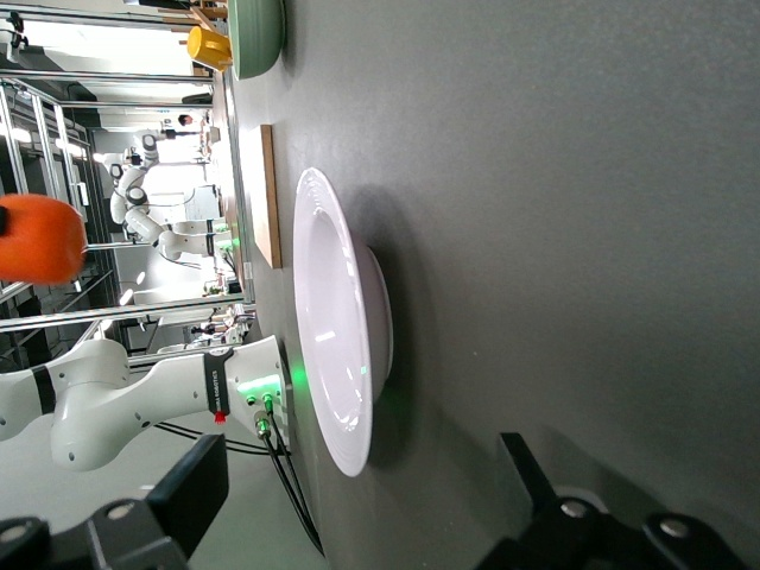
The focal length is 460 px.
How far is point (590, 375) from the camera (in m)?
0.137
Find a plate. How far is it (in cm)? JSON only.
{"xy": [341, 296], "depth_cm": 37.0}
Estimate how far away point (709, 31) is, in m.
0.096
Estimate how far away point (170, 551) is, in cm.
8.7
